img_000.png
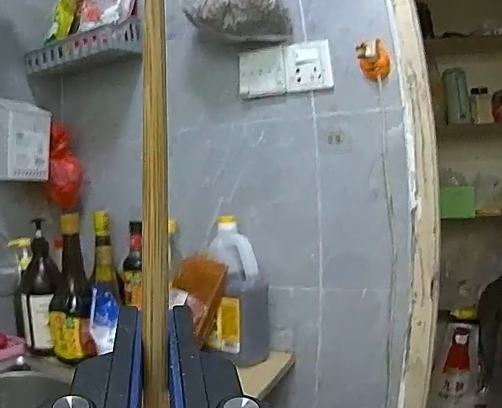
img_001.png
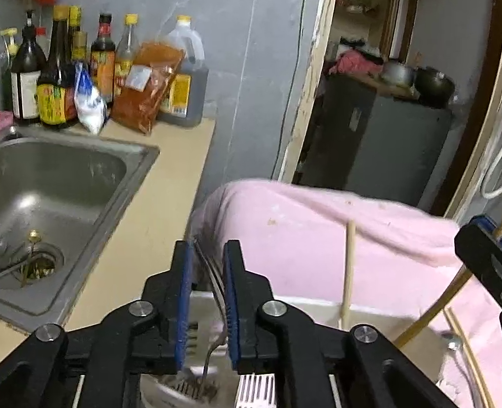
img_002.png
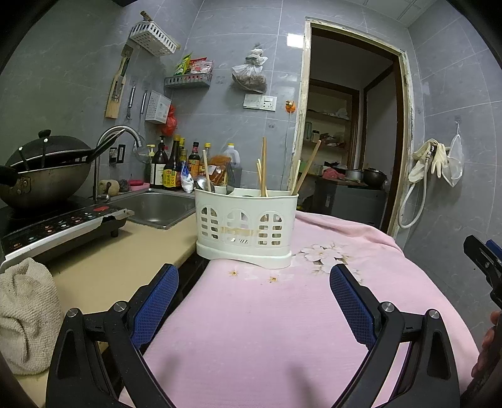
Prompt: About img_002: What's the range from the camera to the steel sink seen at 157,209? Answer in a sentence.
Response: The camera is separated from the steel sink seen at 157,209 by 31.5 inches.

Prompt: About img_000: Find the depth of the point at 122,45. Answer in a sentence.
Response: The depth of the point at 122,45 is 31.9 inches.

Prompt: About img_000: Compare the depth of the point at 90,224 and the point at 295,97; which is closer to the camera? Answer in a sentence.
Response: Between the point at 295,97 and the point at 90,224, the nearer to the camera turns out to be the point at 295,97.

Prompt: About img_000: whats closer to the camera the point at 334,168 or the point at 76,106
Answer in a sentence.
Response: Of the point at 334,168 and the point at 76,106, the shallower in depth is the point at 334,168.

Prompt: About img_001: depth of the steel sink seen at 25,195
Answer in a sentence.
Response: Relative to the camera, the steel sink seen at 25,195 sits at a depth of 20.2 inches.

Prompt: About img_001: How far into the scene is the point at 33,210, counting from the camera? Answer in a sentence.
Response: The distance between the lens and the point at 33,210 is 20.5 inches.

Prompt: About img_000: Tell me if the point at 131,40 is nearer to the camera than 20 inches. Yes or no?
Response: No

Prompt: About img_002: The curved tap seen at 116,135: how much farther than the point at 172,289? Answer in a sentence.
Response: Subtracting the depth of the point at 172,289 from that of the curved tap seen at 116,135 gives 7.0 inches.

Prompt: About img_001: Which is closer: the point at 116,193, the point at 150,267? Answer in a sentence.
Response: Checking the point at 116,193 against the point at 150,267, the one with less depth is the point at 150,267.

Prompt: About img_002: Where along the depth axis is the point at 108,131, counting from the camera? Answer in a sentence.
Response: In camera coordinates, the point at 108,131 has a depth of 16.9 inches.

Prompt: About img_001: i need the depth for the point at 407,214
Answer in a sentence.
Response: The camera is separated from the point at 407,214 by 19.4 inches.

